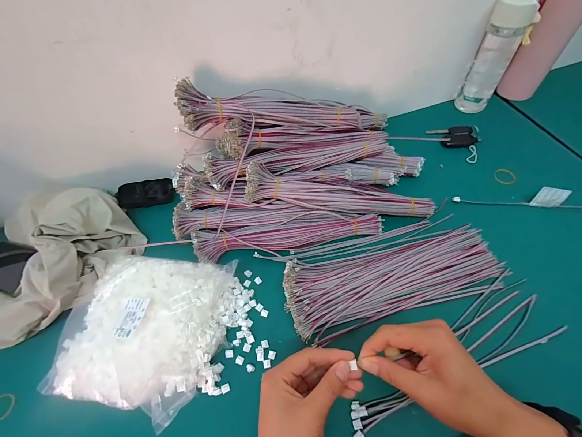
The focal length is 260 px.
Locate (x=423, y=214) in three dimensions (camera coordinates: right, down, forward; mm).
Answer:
(210, -7, 418)

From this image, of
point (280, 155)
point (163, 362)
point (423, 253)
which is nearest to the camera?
point (163, 362)

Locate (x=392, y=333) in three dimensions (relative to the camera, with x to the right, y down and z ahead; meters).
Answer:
(0.095, 0.107, 0.246)

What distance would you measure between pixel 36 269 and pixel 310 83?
50.9 cm

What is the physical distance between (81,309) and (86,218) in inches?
5.93

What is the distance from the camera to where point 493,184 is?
18.01 inches

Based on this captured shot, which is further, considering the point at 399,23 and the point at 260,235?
the point at 399,23

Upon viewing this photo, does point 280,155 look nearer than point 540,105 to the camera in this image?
Yes

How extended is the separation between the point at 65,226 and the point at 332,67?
19.73 inches

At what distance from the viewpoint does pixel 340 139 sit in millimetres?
466

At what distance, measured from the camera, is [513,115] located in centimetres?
51.8

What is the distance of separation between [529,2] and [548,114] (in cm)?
56.8

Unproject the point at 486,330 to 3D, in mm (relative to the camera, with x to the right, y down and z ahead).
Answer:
(253, 145, 341)

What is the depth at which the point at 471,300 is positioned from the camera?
0.36m

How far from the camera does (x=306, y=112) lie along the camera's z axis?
1.417 ft

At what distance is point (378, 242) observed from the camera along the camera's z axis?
16.63 inches

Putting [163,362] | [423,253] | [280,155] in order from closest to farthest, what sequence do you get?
[163,362] < [423,253] < [280,155]

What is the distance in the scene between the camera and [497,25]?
0.44 m

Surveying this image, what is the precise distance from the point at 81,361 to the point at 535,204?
2.222 feet

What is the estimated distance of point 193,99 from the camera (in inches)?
14.83

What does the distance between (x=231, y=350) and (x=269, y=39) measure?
0.45m

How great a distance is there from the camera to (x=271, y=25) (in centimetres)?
38.3
